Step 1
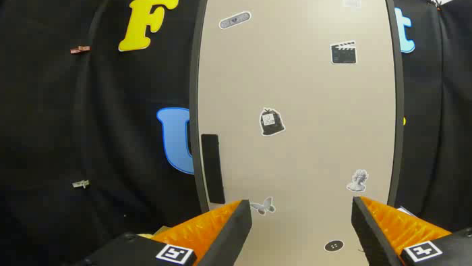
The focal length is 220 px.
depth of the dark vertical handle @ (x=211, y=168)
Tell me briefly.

Around 383 mm.

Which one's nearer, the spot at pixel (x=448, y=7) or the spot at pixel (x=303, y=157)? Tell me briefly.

The spot at pixel (x=303, y=157), by the look of it.

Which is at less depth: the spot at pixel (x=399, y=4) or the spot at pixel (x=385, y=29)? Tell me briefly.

That would be the spot at pixel (x=385, y=29).

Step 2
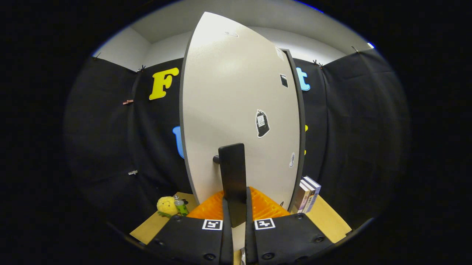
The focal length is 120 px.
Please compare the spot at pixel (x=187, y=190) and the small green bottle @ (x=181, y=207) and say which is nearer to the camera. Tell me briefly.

Should be the small green bottle @ (x=181, y=207).

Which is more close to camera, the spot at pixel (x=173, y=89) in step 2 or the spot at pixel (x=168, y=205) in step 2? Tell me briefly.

The spot at pixel (x=168, y=205) in step 2 is closer.

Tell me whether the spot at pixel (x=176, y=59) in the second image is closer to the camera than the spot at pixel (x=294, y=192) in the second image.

no

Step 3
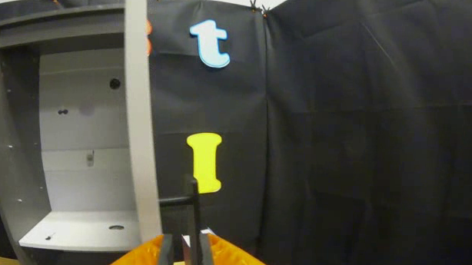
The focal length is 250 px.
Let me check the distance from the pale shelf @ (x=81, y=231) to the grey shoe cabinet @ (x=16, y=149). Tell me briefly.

297 mm or so.

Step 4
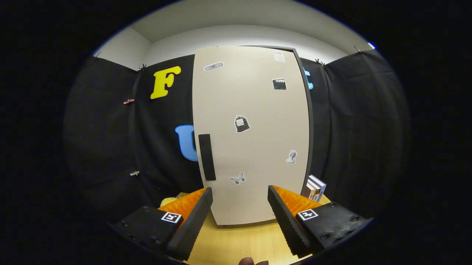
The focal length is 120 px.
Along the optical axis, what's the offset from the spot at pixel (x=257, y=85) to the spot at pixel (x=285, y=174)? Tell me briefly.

I'd say 49 mm.

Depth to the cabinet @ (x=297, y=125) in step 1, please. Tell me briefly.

Roughly 342 mm.

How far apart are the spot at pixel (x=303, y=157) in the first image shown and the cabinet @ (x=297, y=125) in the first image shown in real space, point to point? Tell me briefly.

Roughly 61 mm.

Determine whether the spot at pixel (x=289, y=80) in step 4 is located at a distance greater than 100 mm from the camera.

yes

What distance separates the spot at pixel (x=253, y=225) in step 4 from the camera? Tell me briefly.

It's about 475 mm away.

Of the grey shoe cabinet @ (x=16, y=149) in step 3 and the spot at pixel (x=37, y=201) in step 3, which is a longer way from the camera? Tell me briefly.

The spot at pixel (x=37, y=201) in step 3.

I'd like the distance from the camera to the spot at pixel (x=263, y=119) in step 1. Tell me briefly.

I'd estimate 352 mm.

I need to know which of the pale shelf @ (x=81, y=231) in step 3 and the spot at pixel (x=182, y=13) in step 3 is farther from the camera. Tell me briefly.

The spot at pixel (x=182, y=13) in step 3 is further away.

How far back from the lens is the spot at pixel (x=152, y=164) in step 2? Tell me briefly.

It's roughly 775 mm from the lens.

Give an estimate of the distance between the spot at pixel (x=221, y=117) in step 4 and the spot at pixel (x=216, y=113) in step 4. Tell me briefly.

Somewhere around 18 mm.

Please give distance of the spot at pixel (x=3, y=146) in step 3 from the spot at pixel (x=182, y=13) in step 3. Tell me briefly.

It comes to 1023 mm.

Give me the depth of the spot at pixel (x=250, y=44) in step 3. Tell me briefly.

Approximately 1212 mm.

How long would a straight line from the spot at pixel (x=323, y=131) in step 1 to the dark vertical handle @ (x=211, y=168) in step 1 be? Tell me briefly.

Estimated: 202 mm.

